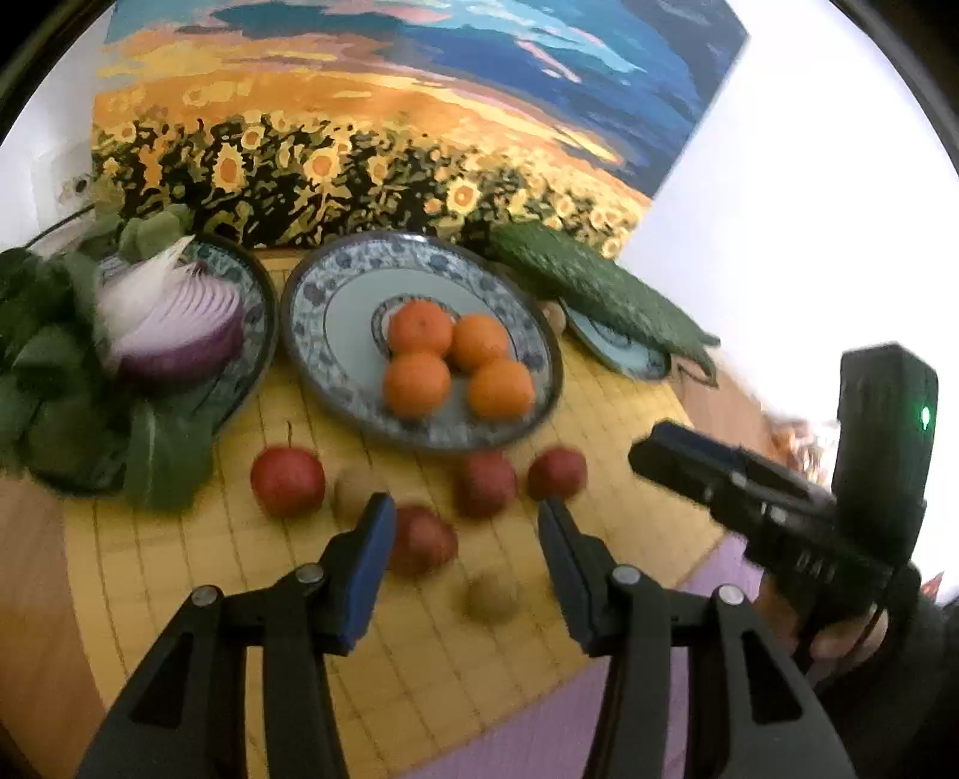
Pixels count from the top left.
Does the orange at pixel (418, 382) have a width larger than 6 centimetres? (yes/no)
no

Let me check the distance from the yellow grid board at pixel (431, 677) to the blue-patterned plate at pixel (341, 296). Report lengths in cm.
20.9

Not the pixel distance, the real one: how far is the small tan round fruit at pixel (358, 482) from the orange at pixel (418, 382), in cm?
5.2

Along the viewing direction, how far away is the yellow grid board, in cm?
12.5

